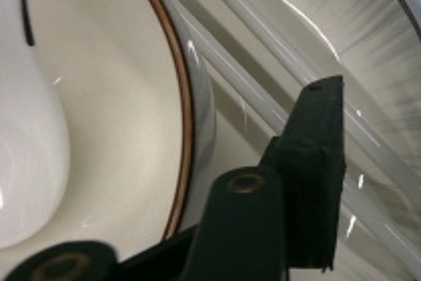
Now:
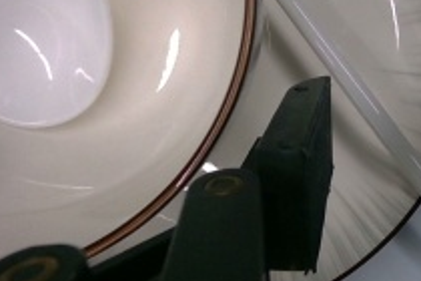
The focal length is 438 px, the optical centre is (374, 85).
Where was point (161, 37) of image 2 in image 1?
[125, 153]
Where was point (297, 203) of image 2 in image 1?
on the gripper
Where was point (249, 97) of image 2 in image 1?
hidden
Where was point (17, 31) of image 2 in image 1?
out of view
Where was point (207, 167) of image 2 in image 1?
out of view
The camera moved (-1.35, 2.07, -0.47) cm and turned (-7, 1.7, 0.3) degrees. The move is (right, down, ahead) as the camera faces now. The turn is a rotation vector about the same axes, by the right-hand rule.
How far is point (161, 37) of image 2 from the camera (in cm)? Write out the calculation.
Same point in image 1: (125, 153)
Lens distortion: small
With the camera's turn undone = (125, 153) rotated by (7, -1.7, -0.3) degrees = (111, 101)
Parallax in y = 101 - 37 = 64 px
Pixels from centre = 101 - 85 = 16 px
Depth = (focal length * move down - pixels from centre * move ahead) / parallax = (438 * 2.07 - 16 * (-0.47)) / 64 = (906.66 - (-7.52)) / 64 = 914.18 / 64 = 14.3 cm
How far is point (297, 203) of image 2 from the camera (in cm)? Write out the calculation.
Same point in image 1: it moves with the camera, so can't triangulate
Estimated depth ≈ 7.3 cm
